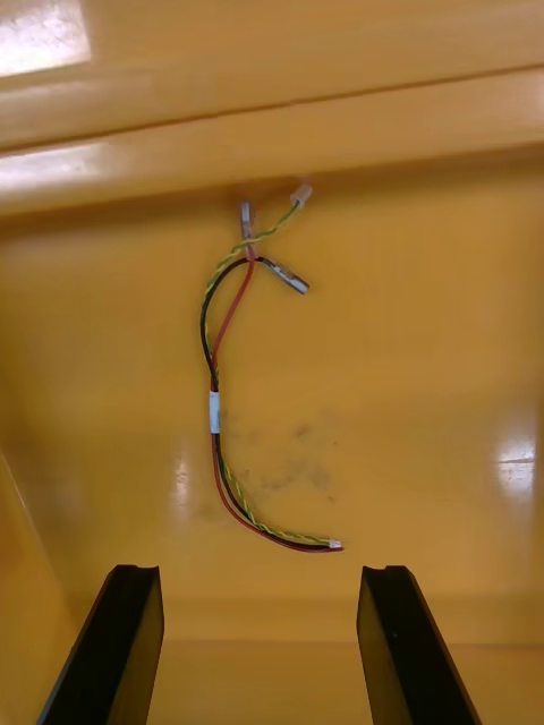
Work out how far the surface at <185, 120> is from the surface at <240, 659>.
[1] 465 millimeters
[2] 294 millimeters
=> 2
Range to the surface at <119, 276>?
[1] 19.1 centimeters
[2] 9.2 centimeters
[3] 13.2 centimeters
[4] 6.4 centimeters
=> 1
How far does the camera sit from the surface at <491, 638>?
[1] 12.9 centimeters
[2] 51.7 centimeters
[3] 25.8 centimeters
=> 3
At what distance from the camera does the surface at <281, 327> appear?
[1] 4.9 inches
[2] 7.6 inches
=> 2
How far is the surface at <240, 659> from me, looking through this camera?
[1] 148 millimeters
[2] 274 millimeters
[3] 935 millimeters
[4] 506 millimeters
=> 2
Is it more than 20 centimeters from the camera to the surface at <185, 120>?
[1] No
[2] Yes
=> 1
